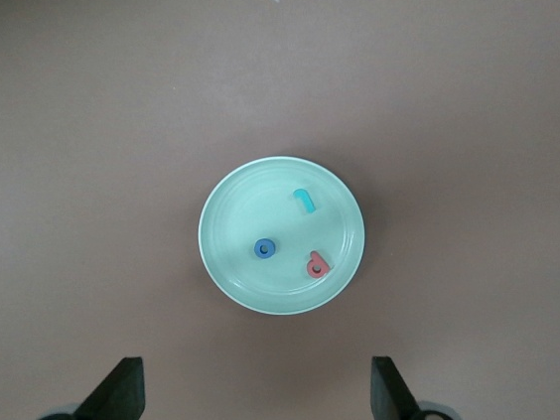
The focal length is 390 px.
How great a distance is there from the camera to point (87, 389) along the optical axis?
1.757 feet

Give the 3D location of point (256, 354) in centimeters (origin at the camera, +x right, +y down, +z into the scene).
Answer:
(-3.2, 19.8, 52.0)

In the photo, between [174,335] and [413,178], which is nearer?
[413,178]

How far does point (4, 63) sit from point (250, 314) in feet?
1.365

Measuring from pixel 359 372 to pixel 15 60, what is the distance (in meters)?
0.577

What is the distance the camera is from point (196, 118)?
1.484ft

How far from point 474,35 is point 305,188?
25.3cm

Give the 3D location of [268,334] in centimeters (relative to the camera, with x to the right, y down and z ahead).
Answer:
(-1.5, 16.7, 51.3)

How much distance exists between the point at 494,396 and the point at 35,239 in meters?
0.657

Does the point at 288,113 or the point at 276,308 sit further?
the point at 276,308

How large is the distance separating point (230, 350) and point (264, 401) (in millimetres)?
93

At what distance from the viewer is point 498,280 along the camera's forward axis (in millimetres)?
492

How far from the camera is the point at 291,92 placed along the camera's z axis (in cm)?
44.4

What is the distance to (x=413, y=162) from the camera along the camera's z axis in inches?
18.12

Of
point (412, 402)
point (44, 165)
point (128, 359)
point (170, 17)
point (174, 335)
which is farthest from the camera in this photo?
point (174, 335)

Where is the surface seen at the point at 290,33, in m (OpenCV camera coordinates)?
(0.012, -0.196, 0.430)

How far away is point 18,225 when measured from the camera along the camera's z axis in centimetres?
48.4

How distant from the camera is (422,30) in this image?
42.8cm

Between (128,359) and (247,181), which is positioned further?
(247,181)

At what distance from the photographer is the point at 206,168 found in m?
0.465

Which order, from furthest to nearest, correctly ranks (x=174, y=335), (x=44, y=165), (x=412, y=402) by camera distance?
(x=174, y=335), (x=44, y=165), (x=412, y=402)

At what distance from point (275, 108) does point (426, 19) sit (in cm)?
19.2

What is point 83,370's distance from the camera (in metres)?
0.530
